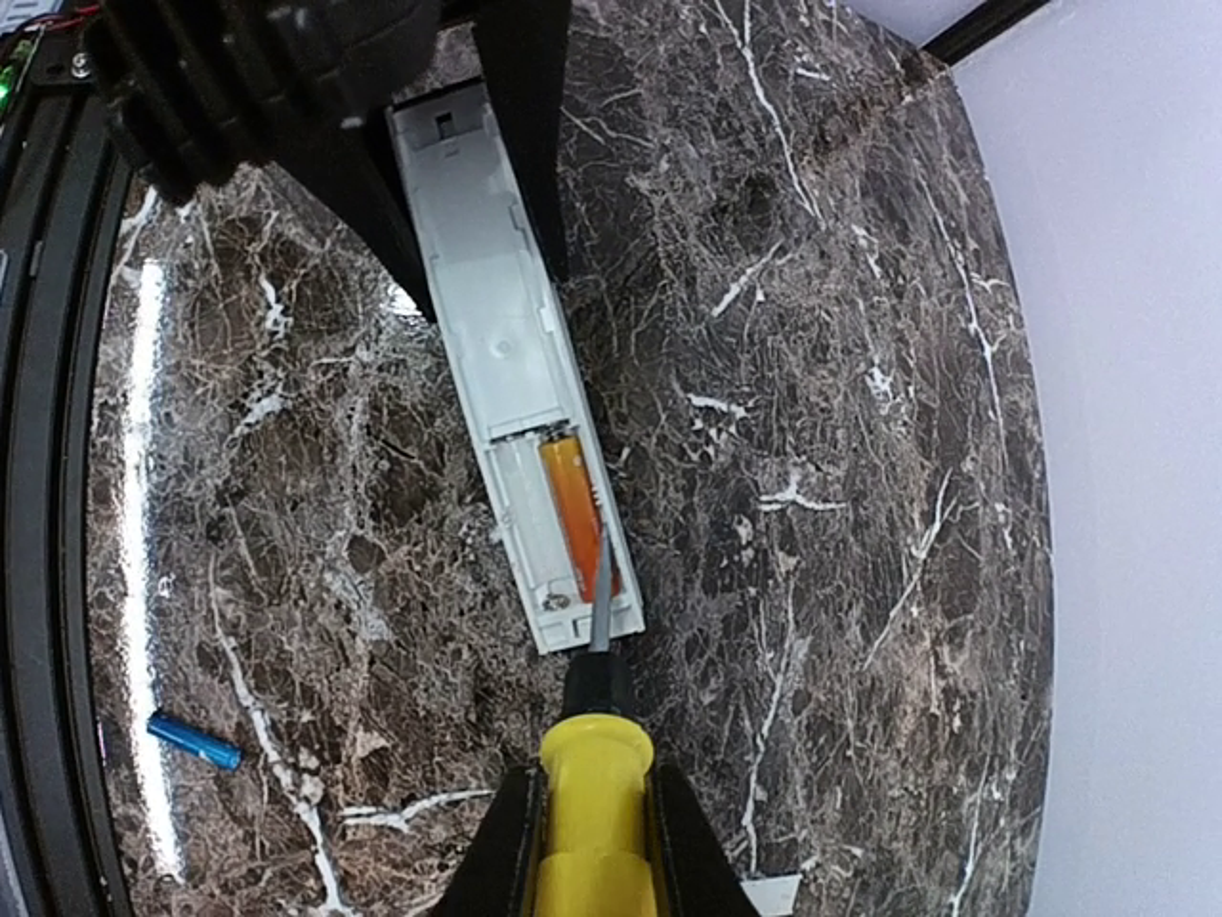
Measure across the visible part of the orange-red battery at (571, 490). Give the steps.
Actual size ≈ 3.5 cm
Edge pixels: (557, 439), (595, 573)
Size in pixels = √((595 − 557)² + (573 − 439)²) = 139 px
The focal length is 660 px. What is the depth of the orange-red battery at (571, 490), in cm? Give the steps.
Distance = focal length × actual size ÷ size in pixels = 660 × 3.5 ÷ 139 = 16.6 cm
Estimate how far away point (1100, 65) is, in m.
0.431
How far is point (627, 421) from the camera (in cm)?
33.5
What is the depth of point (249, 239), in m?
0.267
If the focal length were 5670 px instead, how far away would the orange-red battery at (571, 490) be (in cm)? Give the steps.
Distance = focal length × actual size ÷ size in pixels = 5670 × 3.5 ÷ 139 = 142.8 cm
